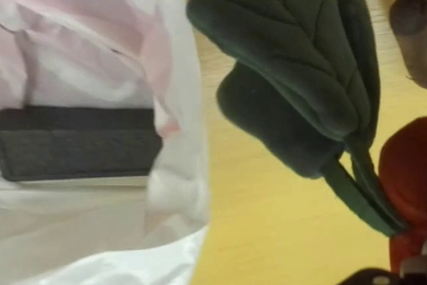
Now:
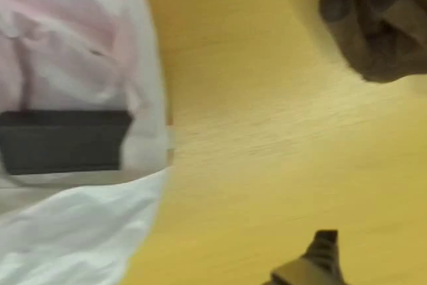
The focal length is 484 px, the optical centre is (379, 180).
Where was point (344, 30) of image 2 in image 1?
[416, 44]
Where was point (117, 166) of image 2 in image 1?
[137, 171]
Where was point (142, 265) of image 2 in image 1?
hidden
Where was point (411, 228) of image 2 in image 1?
out of view
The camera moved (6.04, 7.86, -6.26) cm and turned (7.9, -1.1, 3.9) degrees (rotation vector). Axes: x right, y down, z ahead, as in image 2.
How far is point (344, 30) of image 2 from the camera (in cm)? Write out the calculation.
In image 1: (416, 44)
Lens distortion: small
Corrected for the turn = (416, 44) rotated by (-7.9, 1.1, -3.9) degrees = (417, 111)
Shift in y = 111 - 30 = 81 px
Pixels from centre = 111 - 180 = -69 px
Depth = (focal length * move down - pixels from centre * move ahead) / shift = (484 * 7.86 - (-69) * (-6.26)) / 81 = (3804.24 - 431.94) / 81 = 3372.3 / 81 = 41.6 cm
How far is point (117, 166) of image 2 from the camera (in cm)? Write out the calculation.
In image 1: (137, 171)
Lens distortion: small
Corrected for the turn = (137, 171) rotated by (-7.9, 1.1, -3.9) degrees = (149, 254)
Shift in y = 254 - 166 = 88 px
Pixels from centre = 254 - 180 = 74 px
Depth = (focal length * move down - pixels from centre * move ahead) / shift = (484 * 7.86 - 74 * (-6.26)) / 88 = (3804.24 - (-463.24)) / 88 = 4267.48 / 88 = 48.5 cm
